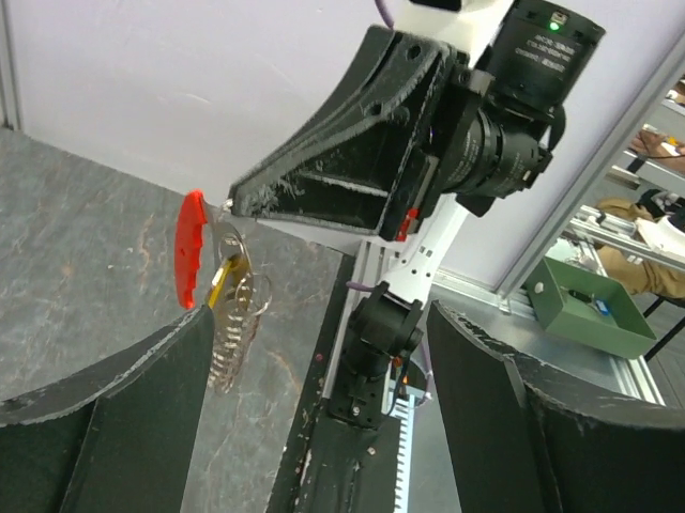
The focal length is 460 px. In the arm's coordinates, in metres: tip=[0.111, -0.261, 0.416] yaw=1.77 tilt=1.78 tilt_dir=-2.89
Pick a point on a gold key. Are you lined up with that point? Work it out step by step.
Gold key: pixel (222, 283)
Going straight down, the gripper lands: below the image
Error right in the image ≈ -0.036 m
Error up in the image ≈ 0.063 m
Image right, in the arm's axes = (cos(yaw), sin(yaw)) = (cos(1.77), sin(1.77)) = (-0.198, 0.980)
Image up, in the arm's axes = (-sin(yaw), cos(yaw)) = (-0.980, -0.198)
Move = error right × image right + error up × image up = -0.036 × (-0.198, 0.980) + 0.063 × (-0.980, -0.198) = (-0.055, -0.048) m
New position = tip + move = (0.111, -0.261) + (-0.055, -0.048) = (0.056, -0.309) m
Distance to move = √((-0.055)² + (-0.048)²) = 0.073 m
Lined up (within 0.02 m)? 0.073 ≥ 0.02, so no
